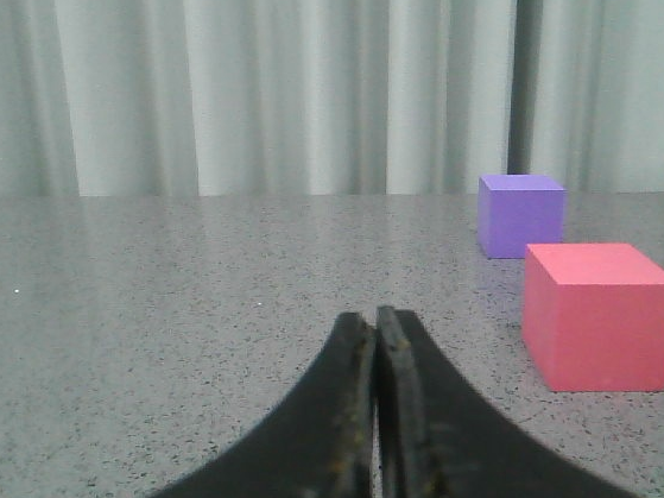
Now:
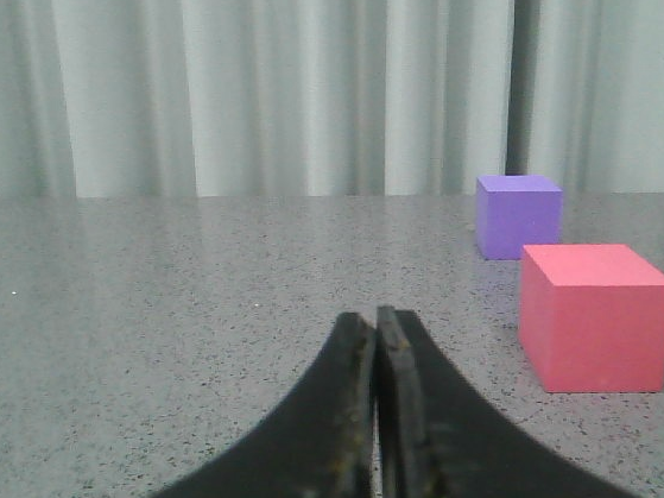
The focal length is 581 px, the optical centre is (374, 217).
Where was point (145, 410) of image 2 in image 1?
[148, 408]
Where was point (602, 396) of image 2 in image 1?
[606, 395]
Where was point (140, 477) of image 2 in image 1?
[144, 475]
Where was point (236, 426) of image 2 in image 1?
[240, 424]
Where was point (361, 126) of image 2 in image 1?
[363, 125]
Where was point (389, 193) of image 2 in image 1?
[391, 192]
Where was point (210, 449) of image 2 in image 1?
[214, 448]
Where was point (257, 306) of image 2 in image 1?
[259, 304]
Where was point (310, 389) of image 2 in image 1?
on the gripper
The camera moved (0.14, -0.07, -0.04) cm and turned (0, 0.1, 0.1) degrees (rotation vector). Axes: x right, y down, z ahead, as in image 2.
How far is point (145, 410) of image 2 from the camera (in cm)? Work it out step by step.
Same point in image 1: (148, 408)
Lens distortion: small
Corrected for the turn = (148, 408) rotated by (0, -0.1, -0.1) degrees = (147, 409)
Shift in x = 147 − 145 = 2 px, too small to triangulate
Depth ≈ 29.5 cm
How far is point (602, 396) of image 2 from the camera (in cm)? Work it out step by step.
Same point in image 1: (606, 395)
Lens distortion: small
Corrected for the turn = (606, 395) rotated by (0, -0.1, -0.1) degrees = (605, 394)
Shift in x = 605 − 602 = 3 px, too small to triangulate
Depth ≈ 30.3 cm
